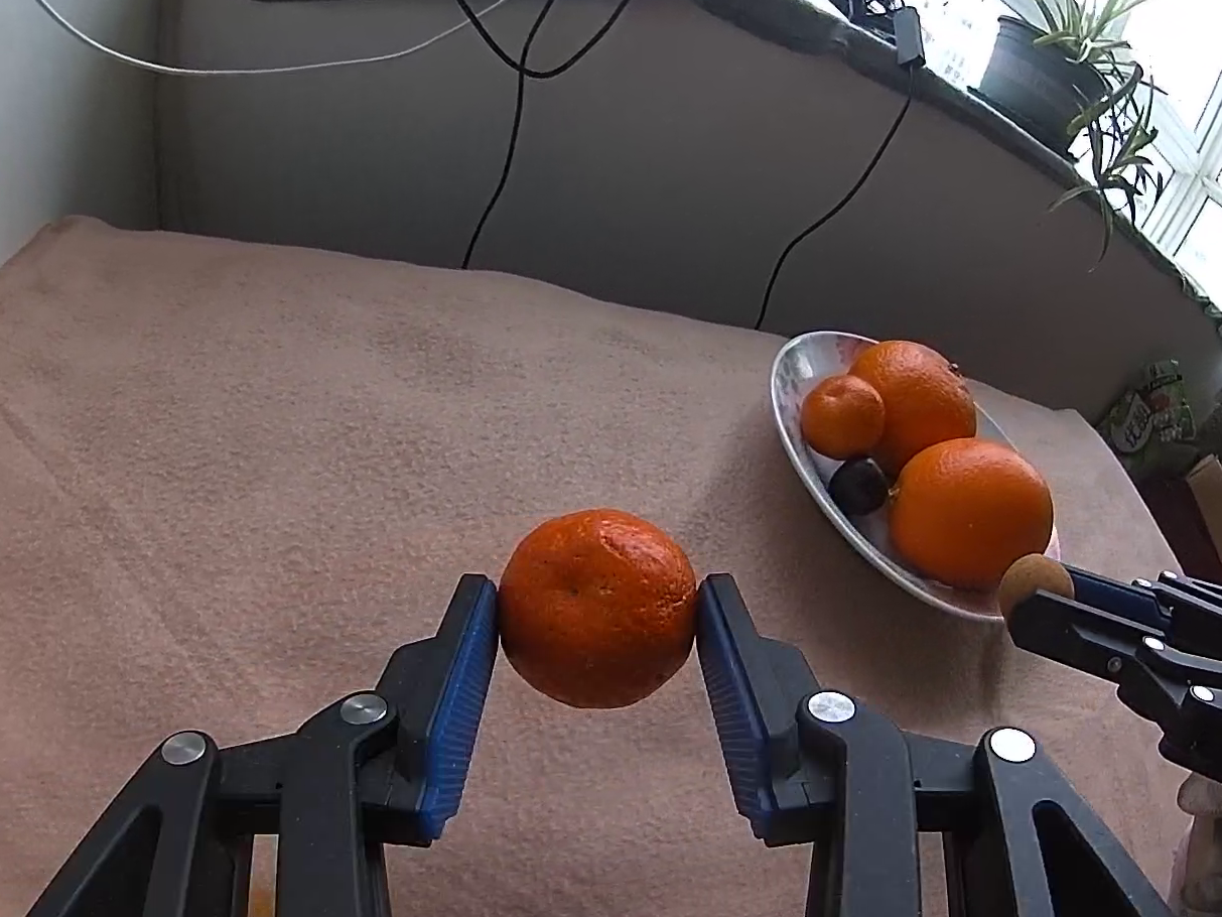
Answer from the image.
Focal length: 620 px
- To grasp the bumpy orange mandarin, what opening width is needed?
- Around 4 centimeters.
